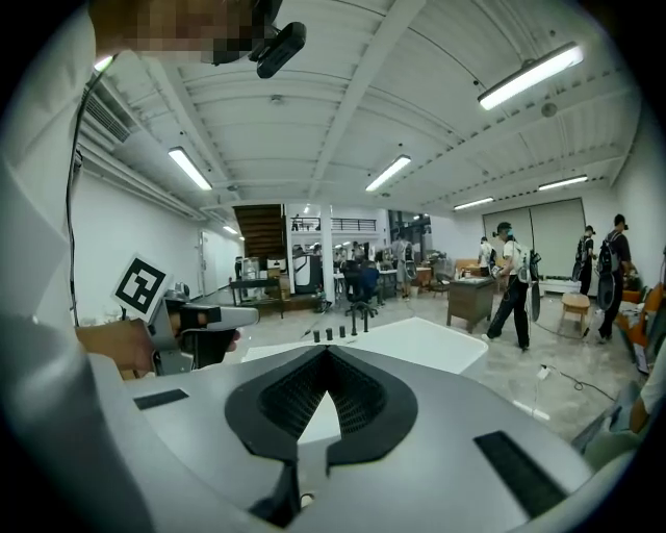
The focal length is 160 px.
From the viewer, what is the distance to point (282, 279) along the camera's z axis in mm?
3666

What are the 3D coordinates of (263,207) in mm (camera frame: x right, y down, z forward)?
(-1807, -1572, 3865)

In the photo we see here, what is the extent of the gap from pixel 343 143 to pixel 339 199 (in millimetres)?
1881

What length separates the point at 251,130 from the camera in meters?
1.51

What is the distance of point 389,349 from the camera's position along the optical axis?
92.5 centimetres

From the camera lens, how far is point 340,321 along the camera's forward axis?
9.368ft

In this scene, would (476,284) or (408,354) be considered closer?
(408,354)

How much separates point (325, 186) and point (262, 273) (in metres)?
2.70

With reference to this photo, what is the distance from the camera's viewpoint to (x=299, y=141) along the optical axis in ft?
6.15

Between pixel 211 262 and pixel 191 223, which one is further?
pixel 211 262

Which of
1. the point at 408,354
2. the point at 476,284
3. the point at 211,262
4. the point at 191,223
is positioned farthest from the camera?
the point at 211,262

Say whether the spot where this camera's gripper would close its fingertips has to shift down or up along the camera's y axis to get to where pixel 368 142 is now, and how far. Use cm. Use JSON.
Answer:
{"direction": "up", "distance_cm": 190.0}

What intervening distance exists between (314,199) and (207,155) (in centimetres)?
251.3

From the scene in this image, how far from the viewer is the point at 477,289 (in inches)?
67.31

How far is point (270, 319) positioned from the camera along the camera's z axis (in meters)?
3.04

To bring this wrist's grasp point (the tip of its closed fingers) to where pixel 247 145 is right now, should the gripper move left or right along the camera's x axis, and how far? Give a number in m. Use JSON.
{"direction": "left", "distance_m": 1.198}

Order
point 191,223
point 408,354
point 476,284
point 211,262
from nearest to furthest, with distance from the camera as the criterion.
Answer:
point 408,354 < point 476,284 < point 191,223 < point 211,262

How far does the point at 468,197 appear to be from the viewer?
135.68 inches

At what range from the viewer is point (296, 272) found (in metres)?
4.07

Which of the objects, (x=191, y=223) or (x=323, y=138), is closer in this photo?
(x=323, y=138)

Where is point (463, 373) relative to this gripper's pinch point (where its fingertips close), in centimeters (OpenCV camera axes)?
(68.4, 49.4, 46.8)

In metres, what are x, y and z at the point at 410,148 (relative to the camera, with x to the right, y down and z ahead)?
(1.247, -1.876, 1.999)

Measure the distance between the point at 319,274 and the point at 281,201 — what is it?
206.2 centimetres

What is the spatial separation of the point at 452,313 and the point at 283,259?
4.04m

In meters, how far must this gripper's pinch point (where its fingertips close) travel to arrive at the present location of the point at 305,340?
2.32

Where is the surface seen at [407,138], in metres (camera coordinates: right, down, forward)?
(1.103, -1.865, 1.798)

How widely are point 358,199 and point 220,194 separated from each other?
340.6 centimetres
